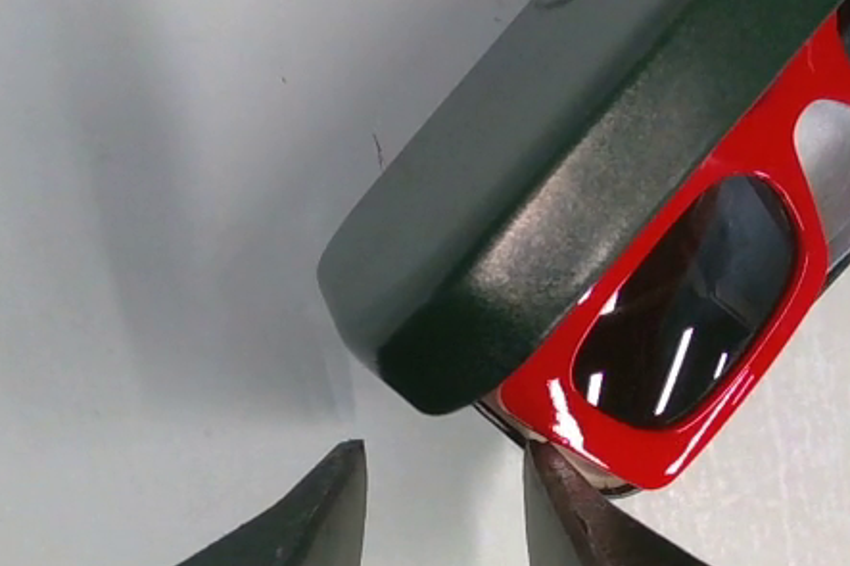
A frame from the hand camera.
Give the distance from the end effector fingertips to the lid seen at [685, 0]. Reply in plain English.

The gap is 9.4cm.

